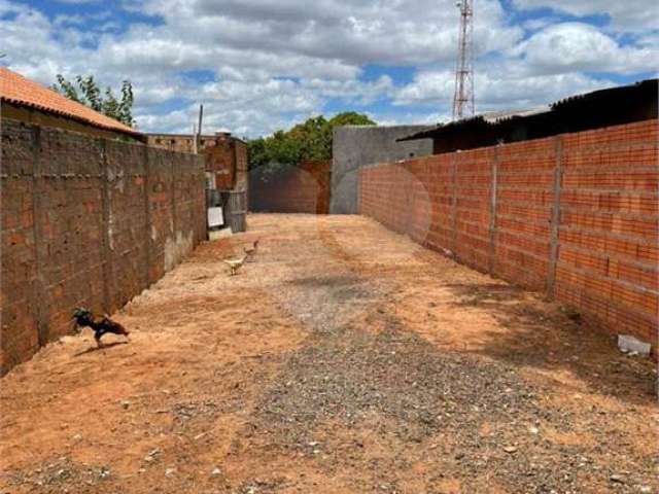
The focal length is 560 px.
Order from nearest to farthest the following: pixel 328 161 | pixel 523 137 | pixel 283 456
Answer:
pixel 283 456
pixel 523 137
pixel 328 161

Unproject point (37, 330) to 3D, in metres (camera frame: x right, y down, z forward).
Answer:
(-2.95, 0.85, 5.66)

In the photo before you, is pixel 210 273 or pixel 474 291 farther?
pixel 210 273

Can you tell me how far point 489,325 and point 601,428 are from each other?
9.20ft

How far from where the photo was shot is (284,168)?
33.9 meters

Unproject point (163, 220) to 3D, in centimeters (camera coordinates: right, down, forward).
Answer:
(-325, -51, 1095)

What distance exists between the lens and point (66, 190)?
6289 mm

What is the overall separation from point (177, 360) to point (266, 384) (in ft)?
3.96

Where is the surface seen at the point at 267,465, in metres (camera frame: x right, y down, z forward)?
(-0.38, 1.35, 3.45)

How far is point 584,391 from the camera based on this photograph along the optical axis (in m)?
4.56

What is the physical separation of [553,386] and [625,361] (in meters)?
1.16

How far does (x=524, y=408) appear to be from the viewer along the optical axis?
424 cm

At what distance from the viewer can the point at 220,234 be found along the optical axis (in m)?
18.0

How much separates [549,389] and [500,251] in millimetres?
5413

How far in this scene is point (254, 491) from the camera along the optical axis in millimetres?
3160

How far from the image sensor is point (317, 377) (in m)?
4.97

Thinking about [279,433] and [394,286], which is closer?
[279,433]

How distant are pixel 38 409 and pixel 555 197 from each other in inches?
256

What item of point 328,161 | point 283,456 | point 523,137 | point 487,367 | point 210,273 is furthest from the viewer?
point 328,161

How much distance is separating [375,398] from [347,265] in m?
7.66

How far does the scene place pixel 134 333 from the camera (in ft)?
21.9

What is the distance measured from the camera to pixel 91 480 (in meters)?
3.30

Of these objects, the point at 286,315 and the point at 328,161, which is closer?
the point at 286,315
